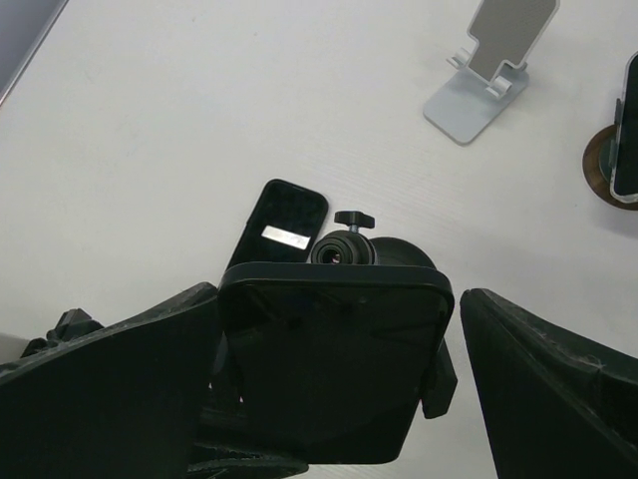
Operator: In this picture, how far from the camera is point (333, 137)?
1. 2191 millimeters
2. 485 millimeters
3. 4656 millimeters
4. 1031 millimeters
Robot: 2.
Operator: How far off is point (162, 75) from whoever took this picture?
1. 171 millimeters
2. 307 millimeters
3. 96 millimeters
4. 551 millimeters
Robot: 4.
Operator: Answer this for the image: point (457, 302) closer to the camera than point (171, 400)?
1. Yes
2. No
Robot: 2.
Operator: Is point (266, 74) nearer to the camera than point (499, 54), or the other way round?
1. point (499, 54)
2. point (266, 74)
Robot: 1.
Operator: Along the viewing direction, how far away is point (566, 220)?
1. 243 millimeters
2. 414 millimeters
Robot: 2.
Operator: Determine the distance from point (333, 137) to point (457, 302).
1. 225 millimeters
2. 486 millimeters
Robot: 1.
